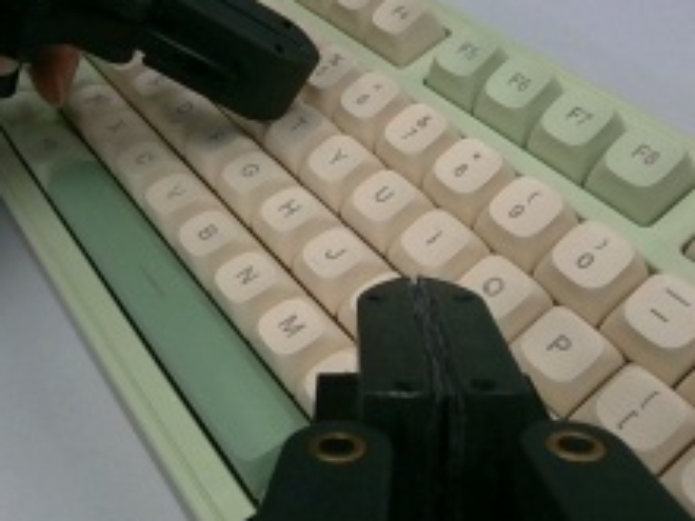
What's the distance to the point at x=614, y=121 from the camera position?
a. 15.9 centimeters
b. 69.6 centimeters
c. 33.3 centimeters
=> a
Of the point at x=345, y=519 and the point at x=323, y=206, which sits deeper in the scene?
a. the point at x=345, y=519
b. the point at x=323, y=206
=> b
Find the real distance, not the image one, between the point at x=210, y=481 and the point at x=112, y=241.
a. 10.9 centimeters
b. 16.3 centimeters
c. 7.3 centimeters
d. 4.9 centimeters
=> c
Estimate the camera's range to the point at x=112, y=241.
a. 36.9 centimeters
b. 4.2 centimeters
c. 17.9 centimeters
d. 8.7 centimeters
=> c
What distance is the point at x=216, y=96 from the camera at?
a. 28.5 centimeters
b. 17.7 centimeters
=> b
